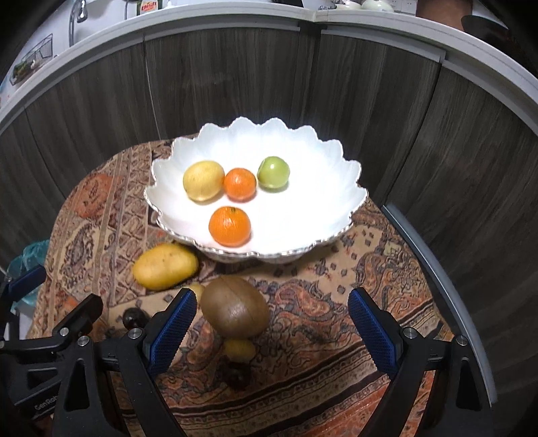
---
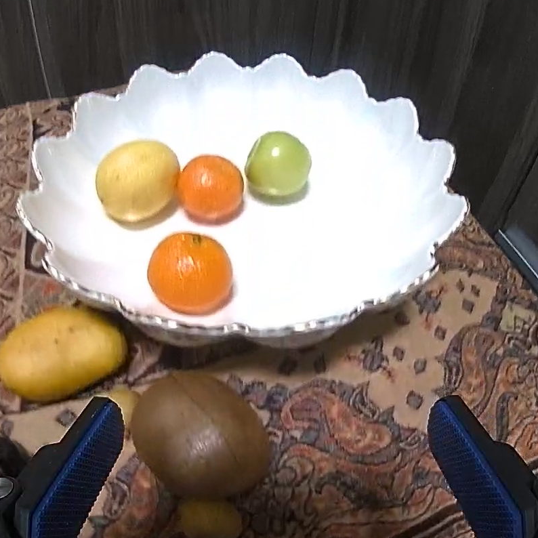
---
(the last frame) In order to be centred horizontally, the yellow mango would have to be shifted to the right.
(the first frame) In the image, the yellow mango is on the left.
